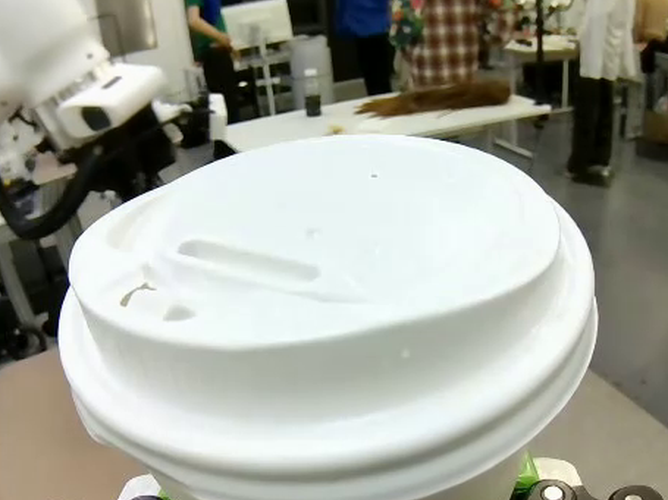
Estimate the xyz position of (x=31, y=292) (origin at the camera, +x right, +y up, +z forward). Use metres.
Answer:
(-1.487, -0.191, 2.343)

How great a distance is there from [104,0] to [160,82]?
6.121 metres

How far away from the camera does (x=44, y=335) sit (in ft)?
7.323

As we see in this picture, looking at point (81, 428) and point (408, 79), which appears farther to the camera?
point (408, 79)

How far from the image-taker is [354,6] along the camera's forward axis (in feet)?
13.766

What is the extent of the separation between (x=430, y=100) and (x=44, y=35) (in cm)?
174.0

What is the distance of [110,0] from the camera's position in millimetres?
5342

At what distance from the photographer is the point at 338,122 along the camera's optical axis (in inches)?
74.67

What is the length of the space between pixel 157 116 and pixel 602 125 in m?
3.639

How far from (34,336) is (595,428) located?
2355 mm

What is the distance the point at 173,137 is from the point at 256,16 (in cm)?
471.3

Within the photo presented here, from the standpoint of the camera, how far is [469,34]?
2.320 metres

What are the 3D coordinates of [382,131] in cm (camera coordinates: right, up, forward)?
(16.0, 39.3, 173.6)

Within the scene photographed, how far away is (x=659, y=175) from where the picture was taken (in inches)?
139.15

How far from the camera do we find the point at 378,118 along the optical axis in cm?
188.4

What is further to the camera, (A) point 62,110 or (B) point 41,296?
(B) point 41,296

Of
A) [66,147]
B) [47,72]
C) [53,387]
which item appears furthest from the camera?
[53,387]

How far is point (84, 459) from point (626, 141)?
482.1cm

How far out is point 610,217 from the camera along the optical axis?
9.909 feet

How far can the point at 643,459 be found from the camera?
1.401 meters

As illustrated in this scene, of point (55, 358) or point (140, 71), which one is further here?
point (55, 358)

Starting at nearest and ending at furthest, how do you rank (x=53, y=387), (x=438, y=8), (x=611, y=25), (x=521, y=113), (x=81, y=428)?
(x=81, y=428) < (x=53, y=387) < (x=521, y=113) < (x=438, y=8) < (x=611, y=25)

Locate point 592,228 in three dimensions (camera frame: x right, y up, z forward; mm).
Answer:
(1536, 148, 2940)
